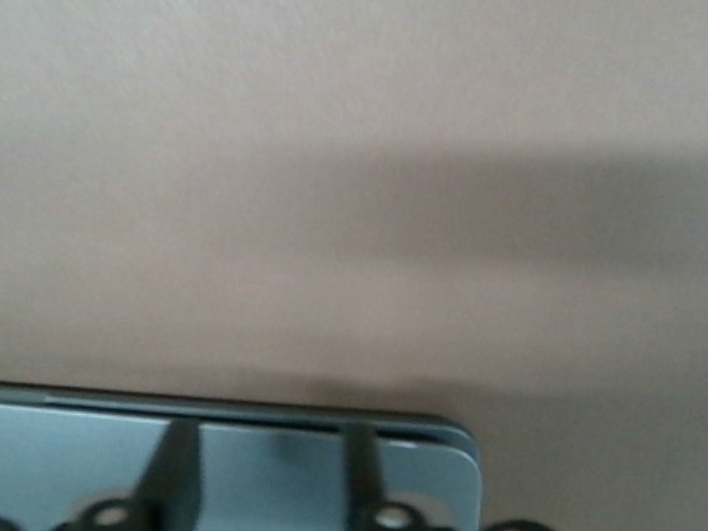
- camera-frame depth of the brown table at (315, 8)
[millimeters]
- 181 millimeters
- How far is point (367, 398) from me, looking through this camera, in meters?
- 0.208 meters
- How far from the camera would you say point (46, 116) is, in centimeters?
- 19.2 centimeters
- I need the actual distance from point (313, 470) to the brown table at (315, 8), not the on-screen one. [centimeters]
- 12.9 centimeters
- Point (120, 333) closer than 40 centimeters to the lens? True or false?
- True
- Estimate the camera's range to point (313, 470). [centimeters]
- 20.4 centimeters
